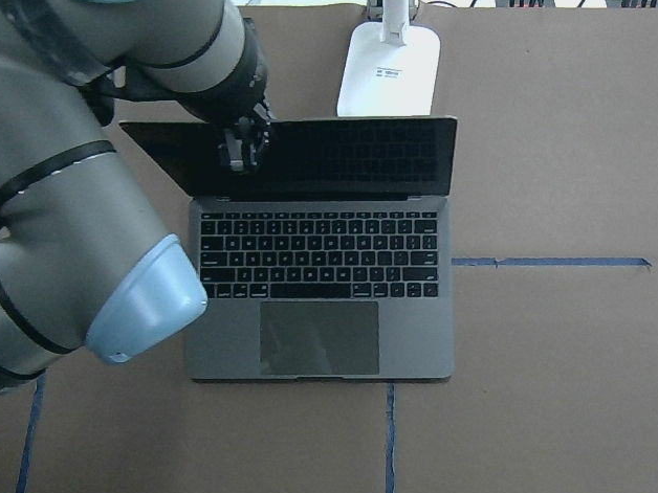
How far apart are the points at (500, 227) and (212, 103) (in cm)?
47.9
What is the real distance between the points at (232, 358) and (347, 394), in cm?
13.8
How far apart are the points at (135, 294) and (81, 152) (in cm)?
8.1
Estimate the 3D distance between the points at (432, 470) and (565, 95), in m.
0.541
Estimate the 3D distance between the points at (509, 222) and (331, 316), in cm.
25.6
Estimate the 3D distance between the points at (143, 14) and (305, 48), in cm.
67.9
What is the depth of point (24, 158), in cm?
38.3
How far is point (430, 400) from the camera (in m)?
0.833
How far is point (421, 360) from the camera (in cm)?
84.3
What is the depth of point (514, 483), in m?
0.802
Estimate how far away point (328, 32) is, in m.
1.025
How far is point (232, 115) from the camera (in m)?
0.538
